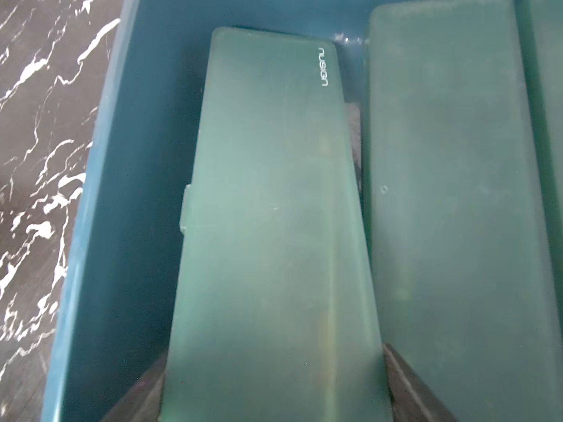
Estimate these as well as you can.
What distance separates the point at (481,149) from the camera, in cm? Answer in a sentence.
Answer:
The range from the camera to the point at (481,149) is 11.4 cm.
What distance separates the point at (504,59) from the camera, in cm? Answer in a sentence.
Answer:
The range from the camera to the point at (504,59) is 12.1 cm.
What distance separates the point at (43,7) from the camera, in cm? Answer in a sentence.
Answer:
The range from the camera to the point at (43,7) is 23.7 cm.
What distance separates the point at (273,149) from the camera, in cm? Answer in a sentence.
Answer:
The range from the camera to the point at (273,149) is 11.3 cm.
